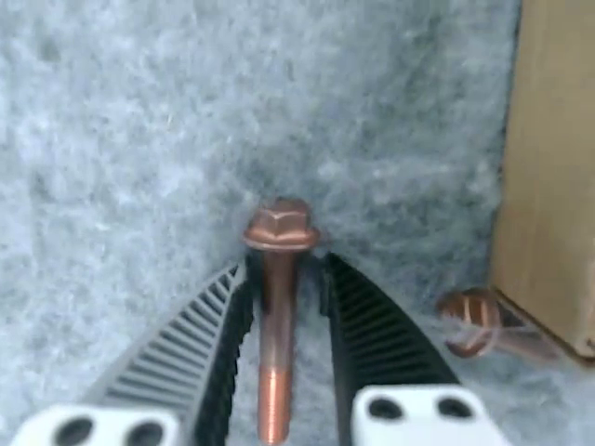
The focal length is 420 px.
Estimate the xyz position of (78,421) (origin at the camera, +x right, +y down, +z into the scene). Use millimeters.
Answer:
(-37, 33, 71)

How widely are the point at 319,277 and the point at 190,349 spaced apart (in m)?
0.05

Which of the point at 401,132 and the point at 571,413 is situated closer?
the point at 401,132

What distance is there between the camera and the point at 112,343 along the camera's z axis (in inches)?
4.85

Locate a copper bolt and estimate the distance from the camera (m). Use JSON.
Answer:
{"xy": [277, 311], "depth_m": 0.116}

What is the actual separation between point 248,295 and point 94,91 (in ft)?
0.22

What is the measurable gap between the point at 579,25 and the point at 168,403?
0.371ft

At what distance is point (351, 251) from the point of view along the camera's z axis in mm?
122

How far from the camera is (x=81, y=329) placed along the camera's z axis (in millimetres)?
122

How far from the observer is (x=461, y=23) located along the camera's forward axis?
110 millimetres

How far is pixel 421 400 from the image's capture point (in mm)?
73

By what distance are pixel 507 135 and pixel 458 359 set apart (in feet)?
0.22

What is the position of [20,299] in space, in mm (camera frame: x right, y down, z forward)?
(-78, 21, 119)

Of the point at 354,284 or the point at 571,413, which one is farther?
the point at 571,413

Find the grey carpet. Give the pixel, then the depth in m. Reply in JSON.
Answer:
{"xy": [140, 139], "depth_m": 0.112}

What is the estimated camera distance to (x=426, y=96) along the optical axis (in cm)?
11.4

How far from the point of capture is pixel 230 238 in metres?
0.12

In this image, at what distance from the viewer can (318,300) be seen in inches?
4.89
